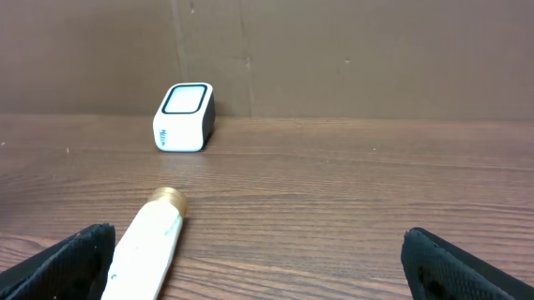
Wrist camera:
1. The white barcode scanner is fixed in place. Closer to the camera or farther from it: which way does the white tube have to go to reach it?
farther
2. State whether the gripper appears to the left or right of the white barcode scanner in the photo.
right
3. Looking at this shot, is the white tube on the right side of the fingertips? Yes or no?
no
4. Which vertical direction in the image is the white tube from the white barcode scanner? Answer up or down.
down
